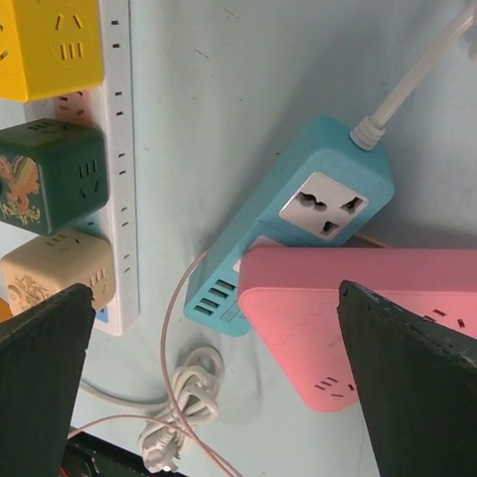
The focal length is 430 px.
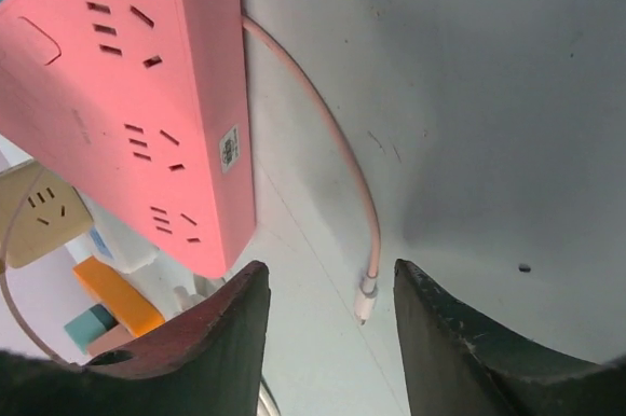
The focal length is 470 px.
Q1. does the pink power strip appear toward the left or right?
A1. Left

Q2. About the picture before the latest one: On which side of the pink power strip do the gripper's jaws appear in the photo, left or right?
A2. Left

